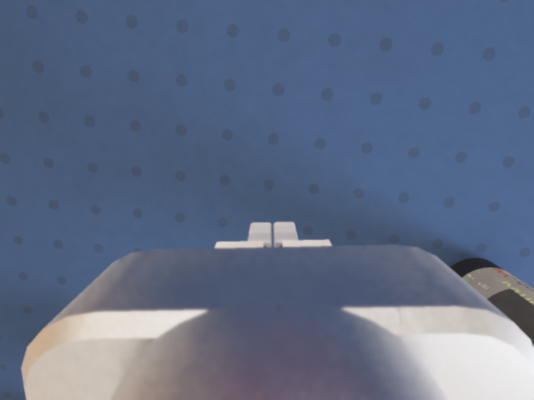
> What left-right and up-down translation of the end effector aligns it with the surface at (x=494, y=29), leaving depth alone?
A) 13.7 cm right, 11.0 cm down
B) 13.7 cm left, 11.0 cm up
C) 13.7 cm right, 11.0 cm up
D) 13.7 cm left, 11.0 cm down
C
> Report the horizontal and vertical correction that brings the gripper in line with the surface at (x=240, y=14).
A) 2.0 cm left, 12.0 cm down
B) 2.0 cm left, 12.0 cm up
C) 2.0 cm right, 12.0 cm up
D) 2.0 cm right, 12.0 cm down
B
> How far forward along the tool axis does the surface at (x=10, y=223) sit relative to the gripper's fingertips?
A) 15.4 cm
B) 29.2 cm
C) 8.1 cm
C
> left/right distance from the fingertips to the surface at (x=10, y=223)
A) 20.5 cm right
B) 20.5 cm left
B
